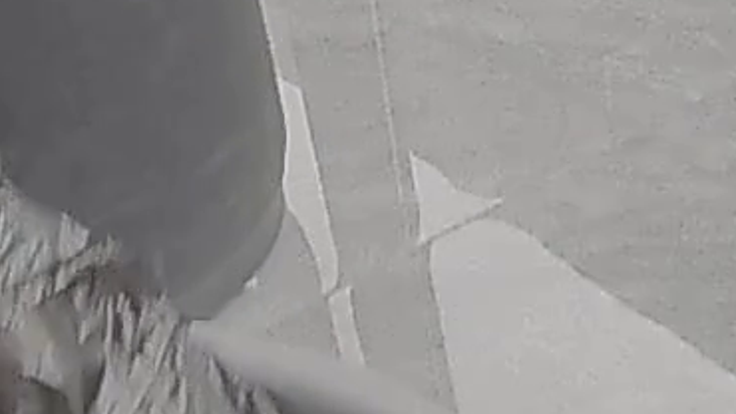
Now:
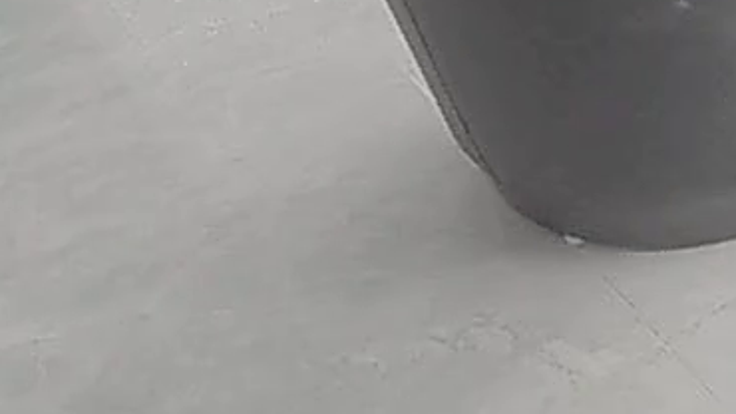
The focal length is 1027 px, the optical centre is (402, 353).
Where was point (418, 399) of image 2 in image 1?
out of view
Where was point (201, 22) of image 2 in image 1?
out of view
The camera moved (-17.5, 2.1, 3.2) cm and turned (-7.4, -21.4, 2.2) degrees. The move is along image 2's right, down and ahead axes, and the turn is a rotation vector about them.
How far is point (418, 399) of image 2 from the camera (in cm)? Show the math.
Match in image 1: out of view, so can't triangulate
Estimated depth ≈ 57.2 cm
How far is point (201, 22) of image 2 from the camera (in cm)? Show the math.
Match in image 1: out of view, so can't triangulate
Estimated depth ≈ 109.9 cm
